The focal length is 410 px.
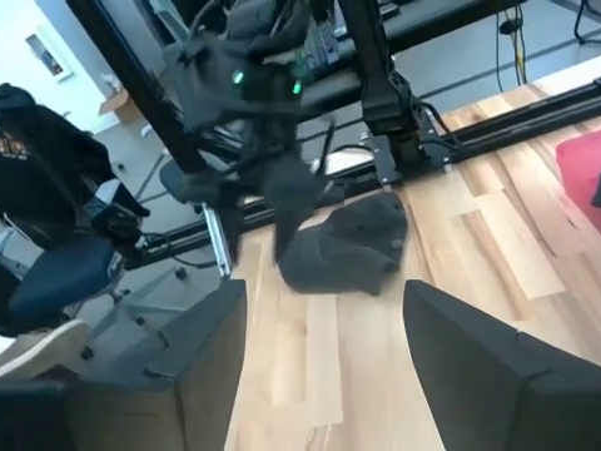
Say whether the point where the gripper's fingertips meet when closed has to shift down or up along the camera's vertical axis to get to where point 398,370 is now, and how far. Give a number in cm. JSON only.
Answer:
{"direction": "down", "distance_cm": 14.9}

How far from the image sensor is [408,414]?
0.431 m

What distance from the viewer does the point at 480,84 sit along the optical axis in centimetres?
254.7

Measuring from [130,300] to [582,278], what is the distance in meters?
2.082

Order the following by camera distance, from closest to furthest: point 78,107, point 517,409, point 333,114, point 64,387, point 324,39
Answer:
point 64,387 → point 517,409 → point 333,114 → point 324,39 → point 78,107

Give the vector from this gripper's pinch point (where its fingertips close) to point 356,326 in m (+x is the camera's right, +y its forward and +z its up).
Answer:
(0.066, 0.434, -0.116)

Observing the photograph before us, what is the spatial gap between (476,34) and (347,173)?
9.767 feet

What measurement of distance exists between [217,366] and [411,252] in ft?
1.828

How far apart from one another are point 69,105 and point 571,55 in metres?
5.157

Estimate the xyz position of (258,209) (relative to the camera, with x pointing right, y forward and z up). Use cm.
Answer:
(-8.7, 83.5, 3.2)

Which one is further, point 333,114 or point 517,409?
point 333,114

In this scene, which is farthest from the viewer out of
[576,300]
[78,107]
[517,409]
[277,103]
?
[78,107]

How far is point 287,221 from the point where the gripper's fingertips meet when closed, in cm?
32.4

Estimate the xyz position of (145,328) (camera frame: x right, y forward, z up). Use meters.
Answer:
(-0.784, 2.026, -0.523)

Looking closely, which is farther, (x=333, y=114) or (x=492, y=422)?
(x=333, y=114)

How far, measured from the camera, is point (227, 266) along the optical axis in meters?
0.749

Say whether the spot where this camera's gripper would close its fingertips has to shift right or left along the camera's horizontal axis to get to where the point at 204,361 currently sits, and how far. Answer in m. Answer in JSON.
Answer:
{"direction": "left", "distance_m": 0.024}

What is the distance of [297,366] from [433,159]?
0.419 m

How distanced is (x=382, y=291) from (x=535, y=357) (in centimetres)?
51.4

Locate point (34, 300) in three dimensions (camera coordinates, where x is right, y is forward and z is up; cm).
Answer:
(-108.4, 161.1, -30.3)

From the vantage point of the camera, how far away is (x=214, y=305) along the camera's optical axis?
85 millimetres

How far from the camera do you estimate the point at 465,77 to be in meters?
2.698

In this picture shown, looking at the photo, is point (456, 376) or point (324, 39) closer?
point (456, 376)

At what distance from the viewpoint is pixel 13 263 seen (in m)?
1.845

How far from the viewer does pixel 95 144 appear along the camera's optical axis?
1.867m

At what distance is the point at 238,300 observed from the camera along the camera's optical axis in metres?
0.089

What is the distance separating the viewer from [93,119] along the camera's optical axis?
16.798 feet
